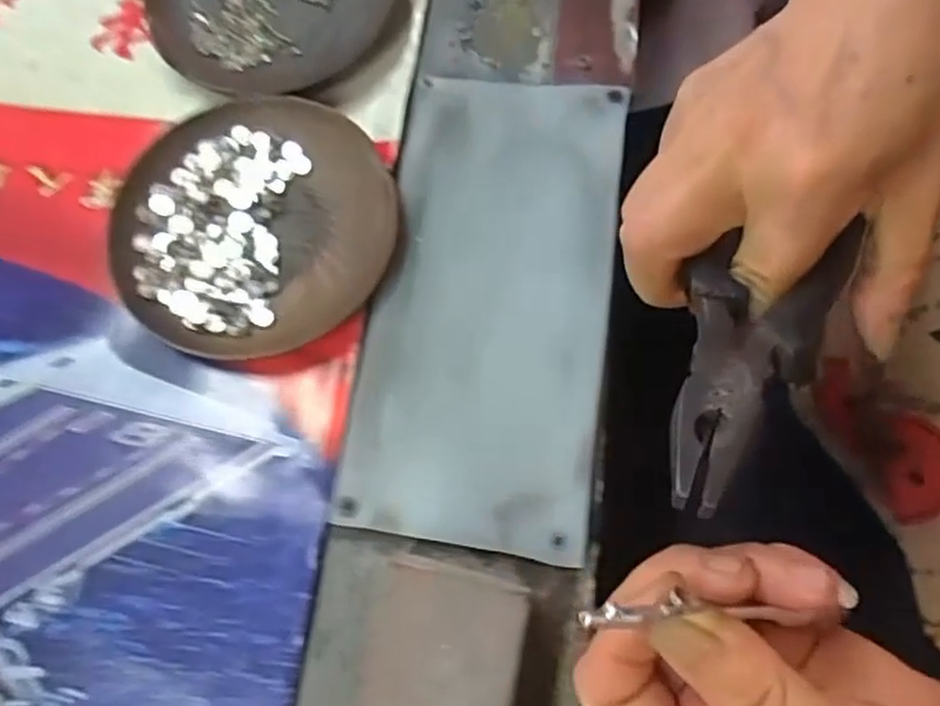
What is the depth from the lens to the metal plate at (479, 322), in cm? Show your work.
Edges: (504, 84), (457, 548)
Actual size parallel to the image plane ≈ 18.7 cm
Size in pixels = √((504 - 457)² + (548 - 84)²) = 466 px
Focal length ≈ 720 px
Distance from the camera = focal length × actual size / size in pixels = 720 × 18.7 / 466 = 28.9 cm
